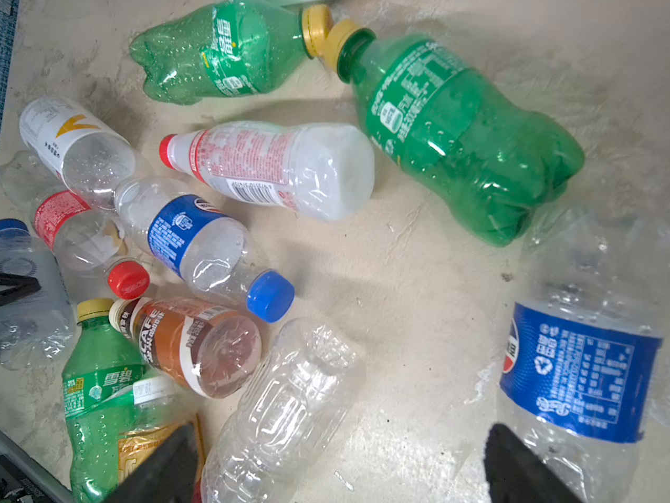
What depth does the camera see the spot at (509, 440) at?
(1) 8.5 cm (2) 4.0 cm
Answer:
1
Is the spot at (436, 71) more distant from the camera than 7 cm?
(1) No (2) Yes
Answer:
2
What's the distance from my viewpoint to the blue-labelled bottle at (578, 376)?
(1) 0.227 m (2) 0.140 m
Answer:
2
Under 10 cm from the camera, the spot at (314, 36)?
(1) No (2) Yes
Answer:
1
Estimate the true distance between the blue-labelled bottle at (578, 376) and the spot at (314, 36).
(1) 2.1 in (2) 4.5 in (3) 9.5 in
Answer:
3
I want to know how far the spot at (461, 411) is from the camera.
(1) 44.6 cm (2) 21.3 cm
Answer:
2
